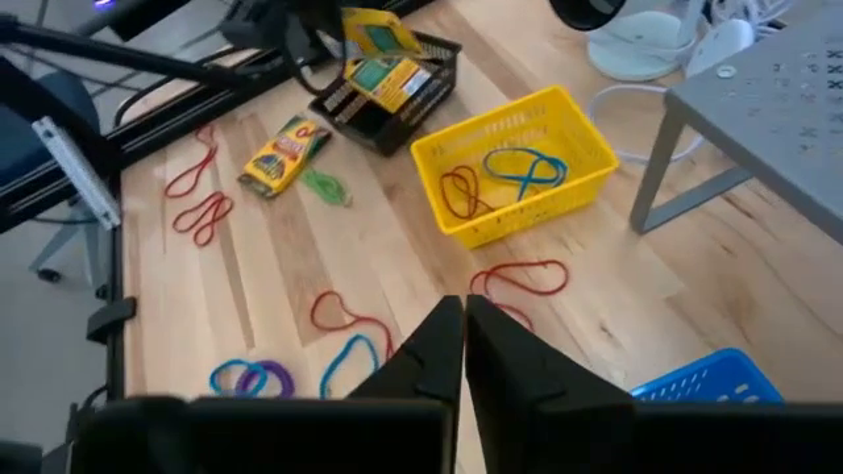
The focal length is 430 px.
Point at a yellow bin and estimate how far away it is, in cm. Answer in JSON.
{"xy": [540, 123], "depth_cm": 42.3}
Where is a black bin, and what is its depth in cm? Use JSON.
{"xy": [378, 129], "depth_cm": 50.4}
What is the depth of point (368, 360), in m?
0.373
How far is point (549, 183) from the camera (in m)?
0.409
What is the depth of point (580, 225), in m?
0.384
